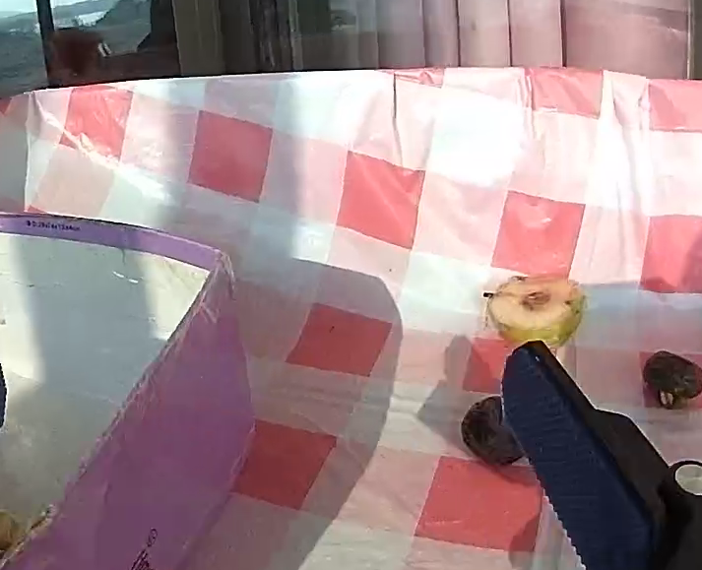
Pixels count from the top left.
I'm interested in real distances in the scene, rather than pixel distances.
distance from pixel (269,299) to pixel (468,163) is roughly 0.17 metres
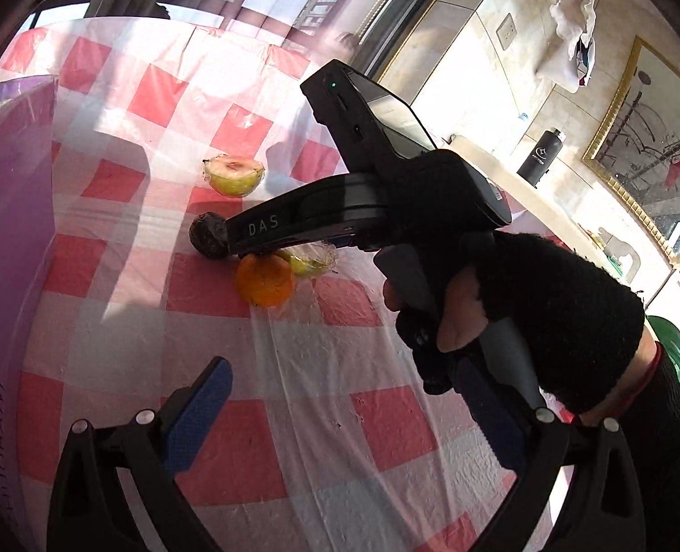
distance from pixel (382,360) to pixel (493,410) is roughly 0.13 metres
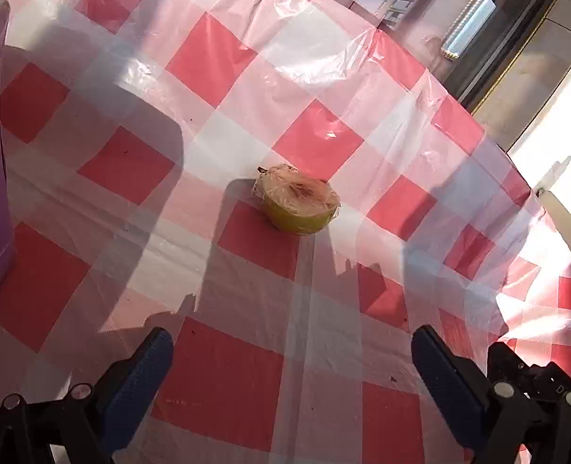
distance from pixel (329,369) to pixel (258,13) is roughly 0.24 metres
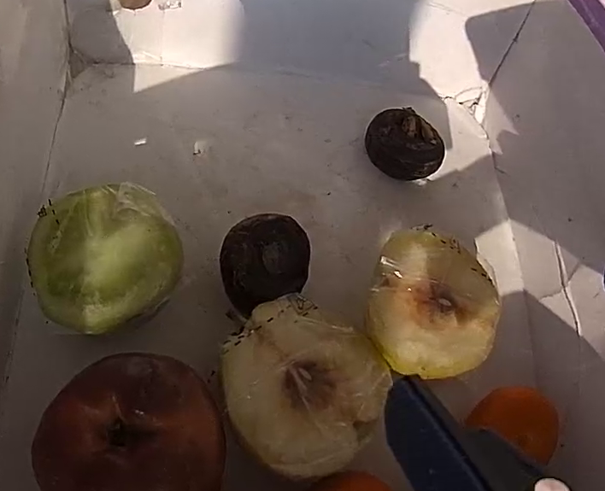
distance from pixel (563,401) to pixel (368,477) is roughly 0.11 metres
